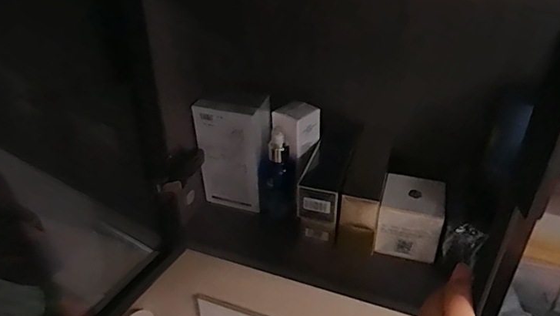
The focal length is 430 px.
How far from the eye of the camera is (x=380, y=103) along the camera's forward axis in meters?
0.670

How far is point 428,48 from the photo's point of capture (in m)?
0.623

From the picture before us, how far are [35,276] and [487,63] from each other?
55.38 inches

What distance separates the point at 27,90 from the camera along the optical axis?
812mm

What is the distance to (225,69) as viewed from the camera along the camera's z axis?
1.957 feet

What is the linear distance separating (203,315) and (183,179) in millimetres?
724

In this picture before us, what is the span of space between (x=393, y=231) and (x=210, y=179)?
274 millimetres

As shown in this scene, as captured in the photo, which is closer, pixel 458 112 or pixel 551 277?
pixel 551 277

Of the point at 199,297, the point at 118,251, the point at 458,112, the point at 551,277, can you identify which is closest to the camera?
the point at 551,277

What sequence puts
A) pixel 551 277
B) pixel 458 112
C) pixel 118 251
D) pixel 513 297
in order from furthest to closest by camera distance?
pixel 118 251, pixel 458 112, pixel 551 277, pixel 513 297

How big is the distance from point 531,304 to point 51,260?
130.8cm

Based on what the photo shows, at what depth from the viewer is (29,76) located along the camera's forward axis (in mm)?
778

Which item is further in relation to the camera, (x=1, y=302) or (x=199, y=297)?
(x=1, y=302)

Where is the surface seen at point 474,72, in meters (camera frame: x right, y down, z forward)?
(0.252, -0.110, 0.568)

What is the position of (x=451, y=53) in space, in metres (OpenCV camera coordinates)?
(0.226, -0.137, 0.575)

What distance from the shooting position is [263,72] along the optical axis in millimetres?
631

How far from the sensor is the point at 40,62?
0.708 m

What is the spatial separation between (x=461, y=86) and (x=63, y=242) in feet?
3.896

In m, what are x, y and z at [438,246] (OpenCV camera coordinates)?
(0.198, 0.110, 0.545)

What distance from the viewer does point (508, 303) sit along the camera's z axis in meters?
0.365

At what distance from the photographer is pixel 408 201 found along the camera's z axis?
55.7 cm

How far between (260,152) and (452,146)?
0.866ft

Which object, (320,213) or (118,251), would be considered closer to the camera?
(320,213)
